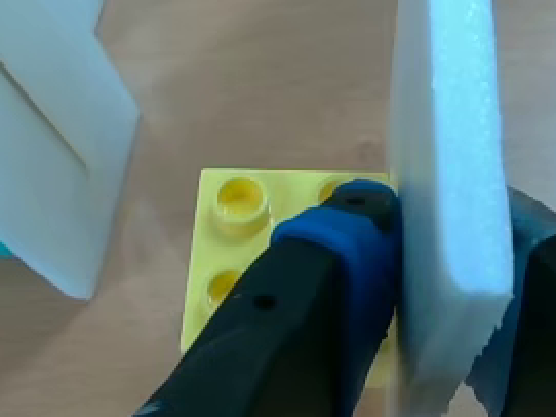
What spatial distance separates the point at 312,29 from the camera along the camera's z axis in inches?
7.43

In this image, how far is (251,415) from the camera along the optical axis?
0.092 m

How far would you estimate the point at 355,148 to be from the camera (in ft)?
0.572

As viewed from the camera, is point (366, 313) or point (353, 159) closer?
point (366, 313)

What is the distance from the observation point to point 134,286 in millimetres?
169

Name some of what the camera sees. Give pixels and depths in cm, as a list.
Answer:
- white leaf card (442,19): 10.5 cm

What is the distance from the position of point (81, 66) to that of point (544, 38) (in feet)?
0.332

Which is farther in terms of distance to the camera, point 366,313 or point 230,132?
point 230,132

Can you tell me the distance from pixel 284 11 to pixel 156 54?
0.104ft

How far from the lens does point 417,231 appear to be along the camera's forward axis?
120 mm

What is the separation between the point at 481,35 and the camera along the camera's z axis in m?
0.104

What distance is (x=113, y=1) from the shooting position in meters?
0.201

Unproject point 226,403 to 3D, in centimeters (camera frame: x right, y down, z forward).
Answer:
(-0.6, 2.2, 9.3)

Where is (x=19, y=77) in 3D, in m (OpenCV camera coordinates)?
(-0.041, -0.021, 0.133)

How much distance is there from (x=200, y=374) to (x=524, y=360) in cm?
5.6

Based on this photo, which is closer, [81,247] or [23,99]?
[23,99]

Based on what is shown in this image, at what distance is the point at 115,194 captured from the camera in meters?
0.172

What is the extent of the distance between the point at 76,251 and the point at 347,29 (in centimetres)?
7.9
